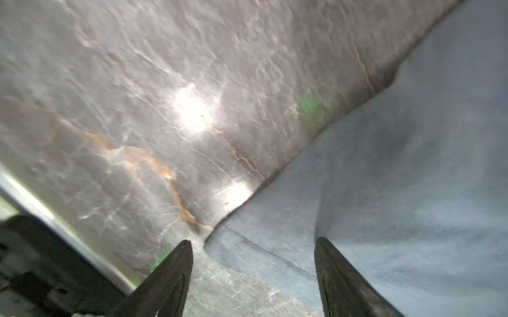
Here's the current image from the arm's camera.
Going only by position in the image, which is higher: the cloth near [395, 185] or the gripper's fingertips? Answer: the cloth near [395, 185]
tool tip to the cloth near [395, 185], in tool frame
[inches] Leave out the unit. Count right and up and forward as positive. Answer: (2.9, 1.3, 0.4)
